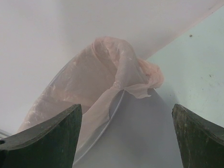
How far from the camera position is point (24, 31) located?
64.8 cm

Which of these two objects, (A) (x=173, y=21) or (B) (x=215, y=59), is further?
(A) (x=173, y=21)

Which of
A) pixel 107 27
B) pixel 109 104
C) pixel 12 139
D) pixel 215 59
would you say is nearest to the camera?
pixel 12 139

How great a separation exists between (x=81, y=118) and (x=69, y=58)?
1.947 feet

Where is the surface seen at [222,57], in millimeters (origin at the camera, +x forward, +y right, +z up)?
(464, 285, 68)

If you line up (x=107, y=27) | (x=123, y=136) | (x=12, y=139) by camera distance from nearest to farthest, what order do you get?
(x=12, y=139)
(x=123, y=136)
(x=107, y=27)

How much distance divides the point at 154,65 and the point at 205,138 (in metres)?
0.218

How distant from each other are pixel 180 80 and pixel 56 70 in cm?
47.1

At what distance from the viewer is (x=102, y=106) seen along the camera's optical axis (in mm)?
206

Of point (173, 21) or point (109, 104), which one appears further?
point (173, 21)

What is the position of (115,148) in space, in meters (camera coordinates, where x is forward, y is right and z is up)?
(0.231, 0.004, -0.079)

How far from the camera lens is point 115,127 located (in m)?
0.217

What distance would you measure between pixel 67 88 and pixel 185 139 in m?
0.323

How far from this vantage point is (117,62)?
29.8cm

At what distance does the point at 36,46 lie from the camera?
685 mm

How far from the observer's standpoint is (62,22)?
2.075 feet

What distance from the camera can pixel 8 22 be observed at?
63.0 centimetres

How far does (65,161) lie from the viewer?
0.113 meters

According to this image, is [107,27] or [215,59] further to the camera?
[107,27]

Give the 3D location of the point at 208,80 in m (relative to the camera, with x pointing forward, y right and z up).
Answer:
(0.454, 0.244, 0.010)

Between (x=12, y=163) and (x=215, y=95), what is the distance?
0.445 metres

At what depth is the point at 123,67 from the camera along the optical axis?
22.9cm

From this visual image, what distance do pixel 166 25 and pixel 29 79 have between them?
0.563 metres
